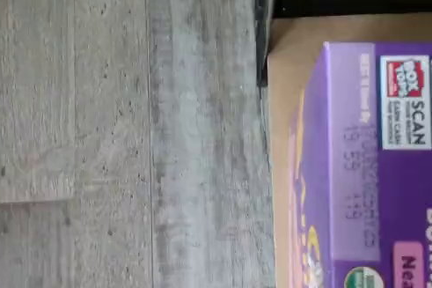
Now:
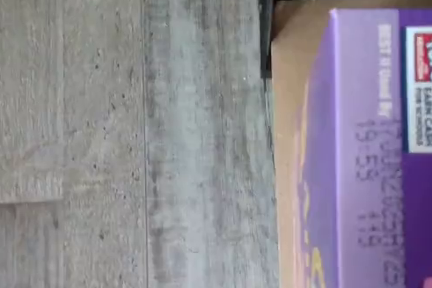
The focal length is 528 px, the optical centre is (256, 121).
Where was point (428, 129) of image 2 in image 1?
[397, 131]
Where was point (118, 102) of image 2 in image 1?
[125, 109]
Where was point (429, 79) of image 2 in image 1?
[397, 95]
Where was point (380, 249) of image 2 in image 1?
[361, 221]
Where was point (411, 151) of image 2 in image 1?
[384, 148]
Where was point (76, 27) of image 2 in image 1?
[86, 40]
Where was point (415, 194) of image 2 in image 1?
[387, 180]
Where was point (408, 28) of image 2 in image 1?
[382, 57]
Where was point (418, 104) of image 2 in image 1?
[389, 113]
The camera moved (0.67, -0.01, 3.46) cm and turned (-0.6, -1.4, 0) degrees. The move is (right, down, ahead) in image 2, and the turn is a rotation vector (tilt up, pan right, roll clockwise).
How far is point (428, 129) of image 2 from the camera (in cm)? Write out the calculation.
Same point in image 1: (397, 131)
Lens distortion: small
With the camera's turn undone = (397, 131) rotated by (0.6, 1.4, 0) degrees = (411, 126)
Parallax in x = 411 − 428 = -17 px
Pixels from centre = 411 − 256 = 155 px
Depth = (focal length × move right − pixels from centre × move ahead) / parallax = (528 × 0.67 − 155 × 3.46) / (-17) = (353.76 − 536.3) / (-17) = -182.54 / (-17) = 10.7 cm
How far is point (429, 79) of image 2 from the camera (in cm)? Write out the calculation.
Same point in image 1: (397, 95)
Lens distortion: small
With the camera's turn undone = (397, 95) rotated by (0.6, 1.4, 0) degrees = (411, 89)
Parallax in x = 411 − 429 = -18 px
Pixels from centre = 411 − 256 = 155 px
Depth = (focal length × move right − pixels from centre × move ahead) / parallax = (528 × 0.67 − 155 × 3.46) / (-18) = (353.76 − 536.3) / (-18) = -182.54 / (-18) = 10.1 cm
